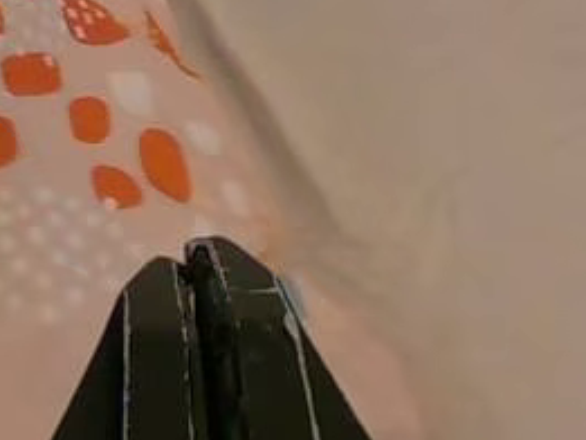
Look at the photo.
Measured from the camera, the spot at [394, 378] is 0.409 meters away.
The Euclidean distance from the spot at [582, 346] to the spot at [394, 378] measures 0.131 meters.
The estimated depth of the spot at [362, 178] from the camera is 0.539 meters.
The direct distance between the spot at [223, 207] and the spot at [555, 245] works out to 0.204 meters.
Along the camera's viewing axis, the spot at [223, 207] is 0.406 meters out.
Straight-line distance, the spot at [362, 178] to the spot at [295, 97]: 0.070 meters.
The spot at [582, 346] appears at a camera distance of 0.493 meters.
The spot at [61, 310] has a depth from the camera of 0.326 meters.
